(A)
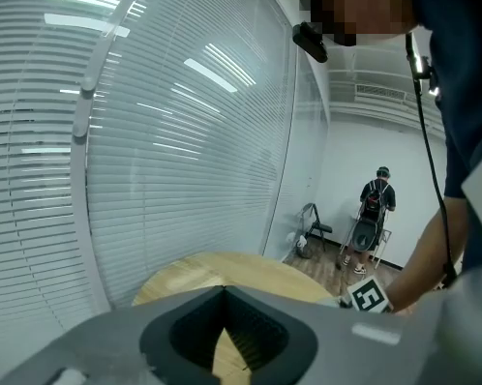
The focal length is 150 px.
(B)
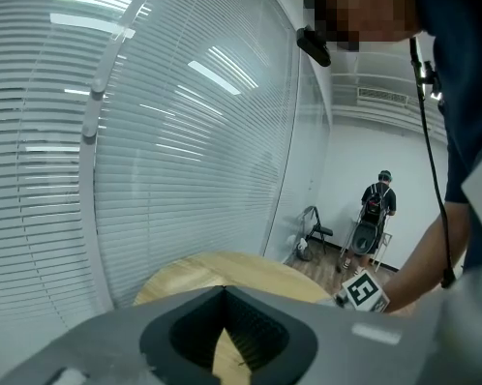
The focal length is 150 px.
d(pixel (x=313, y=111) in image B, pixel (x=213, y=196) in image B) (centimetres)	159.4
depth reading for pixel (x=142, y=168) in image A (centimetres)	33.2
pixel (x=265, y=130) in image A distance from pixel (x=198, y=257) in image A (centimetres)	71.5
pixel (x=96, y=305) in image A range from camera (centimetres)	22.6
